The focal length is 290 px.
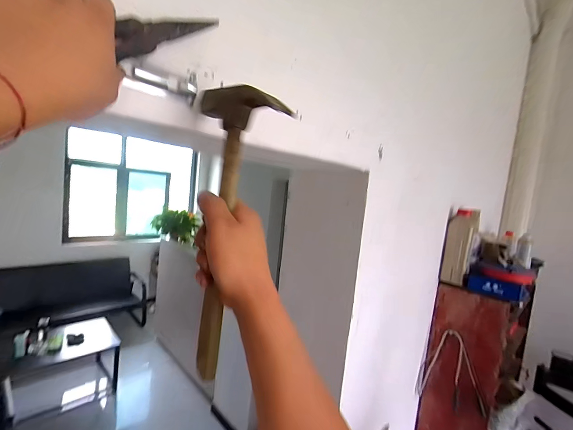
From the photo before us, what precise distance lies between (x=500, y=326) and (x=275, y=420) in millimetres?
1126

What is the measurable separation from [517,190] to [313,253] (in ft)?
6.57

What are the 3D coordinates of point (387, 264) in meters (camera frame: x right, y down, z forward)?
(0.500, 0.246, 1.434)

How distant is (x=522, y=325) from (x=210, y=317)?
214.2 cm

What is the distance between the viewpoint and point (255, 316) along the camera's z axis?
0.869ft

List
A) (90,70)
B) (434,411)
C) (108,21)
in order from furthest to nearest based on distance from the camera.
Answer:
(434,411) > (108,21) > (90,70)

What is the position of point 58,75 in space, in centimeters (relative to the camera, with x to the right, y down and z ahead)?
(-15.0, -9.2, 19.1)

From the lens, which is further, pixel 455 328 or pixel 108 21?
pixel 455 328

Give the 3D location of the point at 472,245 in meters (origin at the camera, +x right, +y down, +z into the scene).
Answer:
(0.719, 0.116, 1.124)

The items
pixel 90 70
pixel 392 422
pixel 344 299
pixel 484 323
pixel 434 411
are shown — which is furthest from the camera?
pixel 392 422

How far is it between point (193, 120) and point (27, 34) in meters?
0.18

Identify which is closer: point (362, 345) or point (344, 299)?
point (344, 299)

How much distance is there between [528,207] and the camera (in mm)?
1909

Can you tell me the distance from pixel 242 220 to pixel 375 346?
1389 millimetres

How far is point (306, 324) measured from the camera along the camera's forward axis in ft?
2.64

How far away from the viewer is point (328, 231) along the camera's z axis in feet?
2.57

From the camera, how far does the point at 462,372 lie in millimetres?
1101

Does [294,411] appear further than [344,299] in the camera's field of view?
No

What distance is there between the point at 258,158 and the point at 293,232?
1.131 feet

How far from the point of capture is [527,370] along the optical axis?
160.2 centimetres

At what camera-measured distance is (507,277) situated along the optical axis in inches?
41.18

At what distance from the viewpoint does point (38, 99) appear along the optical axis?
0.18 meters

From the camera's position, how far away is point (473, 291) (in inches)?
43.27
